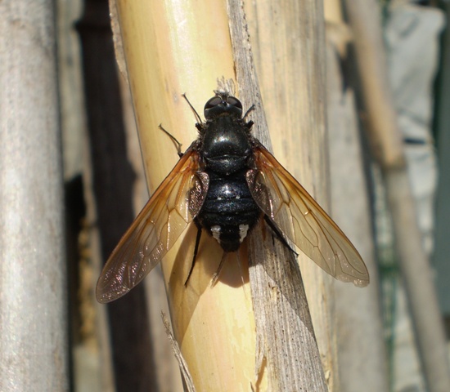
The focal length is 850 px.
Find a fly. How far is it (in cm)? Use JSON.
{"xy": [228, 207], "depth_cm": 7.4}
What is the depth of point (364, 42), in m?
0.104
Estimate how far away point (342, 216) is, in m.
0.106
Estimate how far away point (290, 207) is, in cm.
7.5
